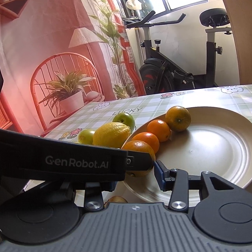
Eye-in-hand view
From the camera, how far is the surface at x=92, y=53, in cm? 77.0
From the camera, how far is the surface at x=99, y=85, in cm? 81.4
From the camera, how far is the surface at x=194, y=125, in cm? 23.0
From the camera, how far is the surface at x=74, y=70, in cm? 71.2
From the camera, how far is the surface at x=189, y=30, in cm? 95.9
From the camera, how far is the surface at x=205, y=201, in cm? 5.2
